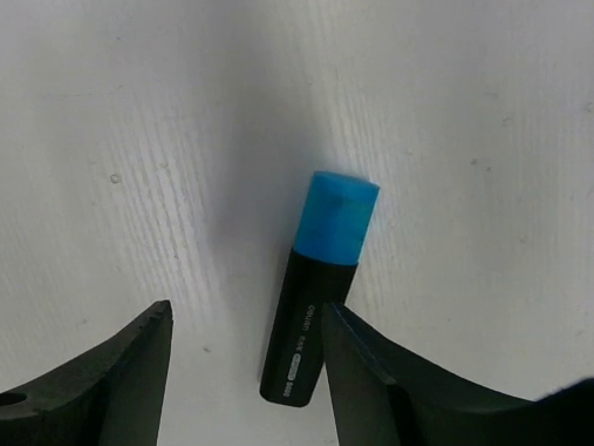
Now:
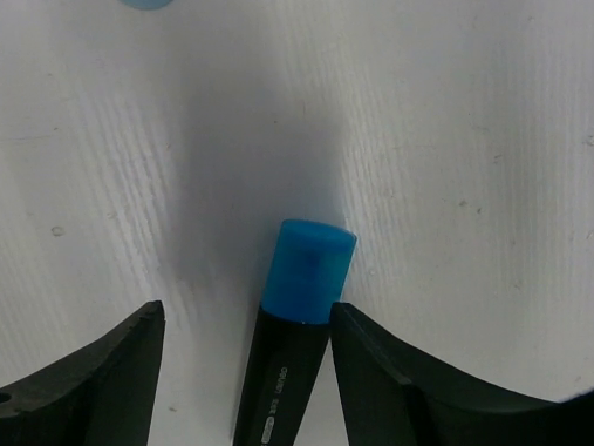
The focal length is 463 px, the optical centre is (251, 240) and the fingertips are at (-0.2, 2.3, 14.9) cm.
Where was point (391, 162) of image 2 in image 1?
[411, 123]
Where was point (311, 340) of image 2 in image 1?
[337, 279]
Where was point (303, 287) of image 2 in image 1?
[331, 232]
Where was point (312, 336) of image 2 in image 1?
[338, 275]
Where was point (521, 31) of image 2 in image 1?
[525, 14]
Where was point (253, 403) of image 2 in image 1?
[282, 339]
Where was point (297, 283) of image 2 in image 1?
[325, 229]
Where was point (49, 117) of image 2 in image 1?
[115, 76]
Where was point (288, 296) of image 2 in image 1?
[318, 240]
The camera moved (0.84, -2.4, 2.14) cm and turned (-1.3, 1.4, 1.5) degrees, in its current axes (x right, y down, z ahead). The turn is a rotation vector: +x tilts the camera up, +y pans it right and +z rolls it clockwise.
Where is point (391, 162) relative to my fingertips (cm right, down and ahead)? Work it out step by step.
Match in image 1: (411, 123)
Lens distortion: small
With the camera's turn undone = (411, 123) rotated by (1.3, -1.4, -1.5) degrees = (396, 109)
Disparity in y = 109 - 162 = -53 px
Pixels from centre = 109 - 240 = -131 px
Depth = (focal length × move down - pixels from centre × move ahead) / disparity = (463 × (-2.4) - (-131) × 2.14) / (-53) = (-1111.2 - (-280.34)) / (-53) = -830.86 / (-53) = 15.7 cm
Right of the camera = (x - centre x) × depth / focal length = (391 - 251) × 15.7 / 463 = 4.7 cm
Down from the camera = (y - centre y) × depth / focal length = (162 - 240) × 15.7 / 463 = -2.6 cm
From the fingertips = (right, down, depth) - fingertips = (4.7, -2.6, 15.7) - (-0.2, 2.3, 14.9) = (4.9, -4.9, 0.8) cm
Is that point where the fingertips would close? no
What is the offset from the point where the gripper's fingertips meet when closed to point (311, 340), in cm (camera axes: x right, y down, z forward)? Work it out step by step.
Match in image 1: (337, 279)
Lens distortion: small
With the camera's turn undone = (337, 279) rotated by (1.3, -1.4, -1.5) degrees = (326, 266)
Disparity in y = 266 - 340 = -74 px
Pixels from centre = 266 - 240 = 26 px
Depth = (focal length × move down - pixels from centre × move ahead) / disparity = (463 × (-2.4) - 26 × 2.14) / (-74) = (-1111.2 - 55.64) / (-74) = -1166.84 / (-74) = 15.8 cm
Right of the camera = (x - centre x) × depth / focal length = (311 - 251) × 15.8 / 463 = 2.0 cm
Down from the camera = (y - centre y) × depth / focal length = (340 - 240) × 15.8 / 463 = 3.4 cm
From the fingertips = (right, down, depth) - fingertips = (2.0, 3.4, 15.8) - (-0.2, 2.3, 14.9) = (2.2, 1.1, 0.9) cm
Is that point where the fingertips would close? maybe
